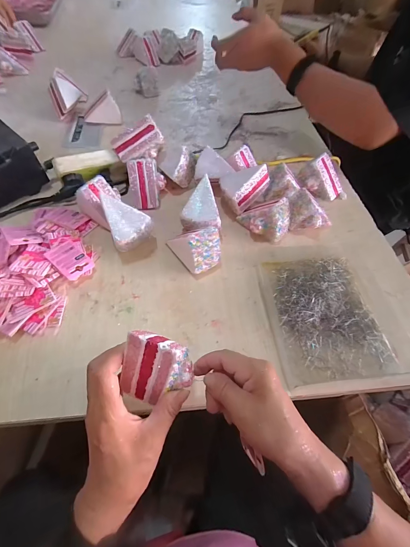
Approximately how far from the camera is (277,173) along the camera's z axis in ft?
1.74

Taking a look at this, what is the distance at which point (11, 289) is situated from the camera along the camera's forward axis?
14.97 inches

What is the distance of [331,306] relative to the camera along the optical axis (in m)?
0.41

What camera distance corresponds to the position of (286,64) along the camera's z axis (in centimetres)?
58.9

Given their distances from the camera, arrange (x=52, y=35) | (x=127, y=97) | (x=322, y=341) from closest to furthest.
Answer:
(x=322, y=341), (x=127, y=97), (x=52, y=35)

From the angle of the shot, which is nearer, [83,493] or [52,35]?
[83,493]

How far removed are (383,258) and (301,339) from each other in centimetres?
23.9

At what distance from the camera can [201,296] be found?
0.42m

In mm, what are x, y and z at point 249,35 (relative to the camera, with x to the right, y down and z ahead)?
(98, -525, 600)

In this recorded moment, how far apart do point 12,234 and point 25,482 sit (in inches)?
17.38

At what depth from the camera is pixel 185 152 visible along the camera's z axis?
20.68 inches

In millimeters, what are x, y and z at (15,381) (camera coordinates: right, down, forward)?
(-230, 131, 330)

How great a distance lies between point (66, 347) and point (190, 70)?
1066 millimetres

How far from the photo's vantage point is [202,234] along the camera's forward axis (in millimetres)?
403

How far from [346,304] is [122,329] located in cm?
33.6

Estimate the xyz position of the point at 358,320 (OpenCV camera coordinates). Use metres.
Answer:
(0.227, 0.070, 0.401)

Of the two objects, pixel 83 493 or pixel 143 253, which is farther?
pixel 143 253

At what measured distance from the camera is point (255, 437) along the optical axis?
0.746 ft

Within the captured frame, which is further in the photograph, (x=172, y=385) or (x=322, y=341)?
(x=322, y=341)

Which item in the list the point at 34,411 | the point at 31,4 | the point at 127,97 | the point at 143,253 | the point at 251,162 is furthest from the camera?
the point at 31,4

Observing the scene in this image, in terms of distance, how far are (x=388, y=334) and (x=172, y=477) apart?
63.6 centimetres

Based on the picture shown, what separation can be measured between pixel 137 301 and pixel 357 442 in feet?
1.30

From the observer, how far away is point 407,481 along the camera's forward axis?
1.910 ft
